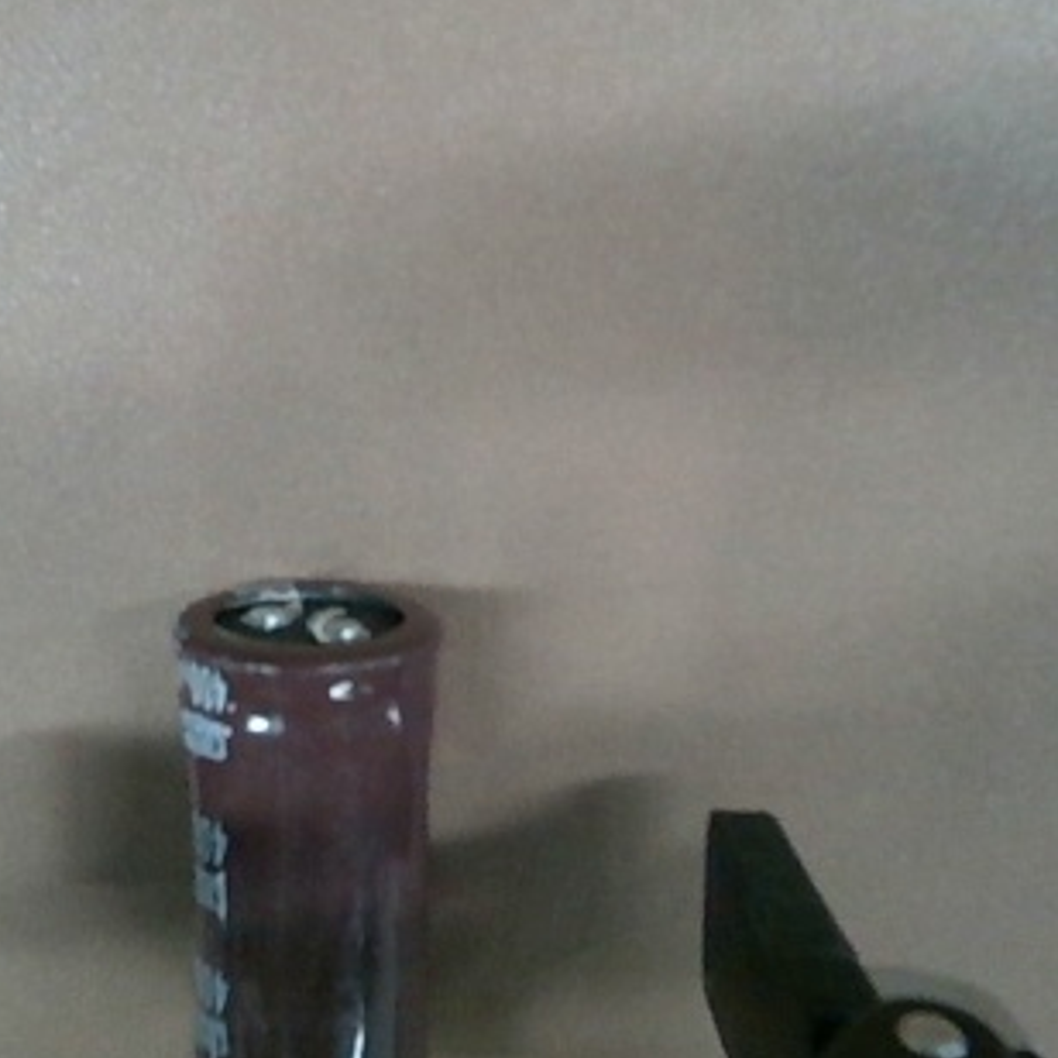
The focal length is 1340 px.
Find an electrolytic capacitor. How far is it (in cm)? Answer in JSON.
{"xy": [304, 674], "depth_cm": 13.6}
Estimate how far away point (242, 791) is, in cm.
13.7
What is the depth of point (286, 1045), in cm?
14.0
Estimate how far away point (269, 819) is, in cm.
13.7
